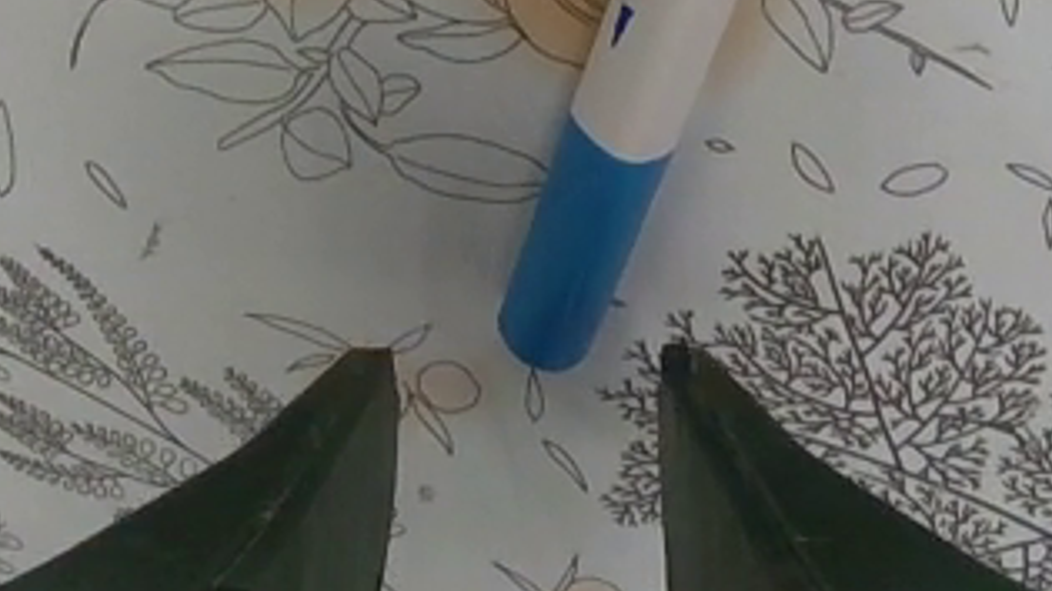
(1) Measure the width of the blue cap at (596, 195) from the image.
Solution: 0.01 metres
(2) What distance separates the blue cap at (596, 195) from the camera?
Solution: 0.15 metres
